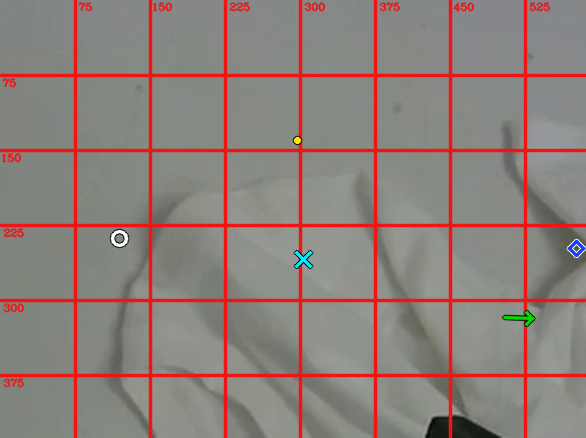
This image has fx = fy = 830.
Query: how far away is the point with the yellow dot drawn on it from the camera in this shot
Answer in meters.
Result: Approx. 0.446 metres.
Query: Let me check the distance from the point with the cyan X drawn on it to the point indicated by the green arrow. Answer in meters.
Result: Approx. 0.131 metres.
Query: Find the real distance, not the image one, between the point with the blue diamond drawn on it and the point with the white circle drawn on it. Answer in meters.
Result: Approx. 0.257 metres.
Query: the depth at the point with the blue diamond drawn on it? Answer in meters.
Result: Approx. 0.483 metres.
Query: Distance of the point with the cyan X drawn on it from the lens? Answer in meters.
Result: Approx. 0.422 metres.
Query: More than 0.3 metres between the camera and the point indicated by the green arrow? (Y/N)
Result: Y.
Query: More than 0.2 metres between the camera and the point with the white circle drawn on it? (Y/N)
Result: Y.
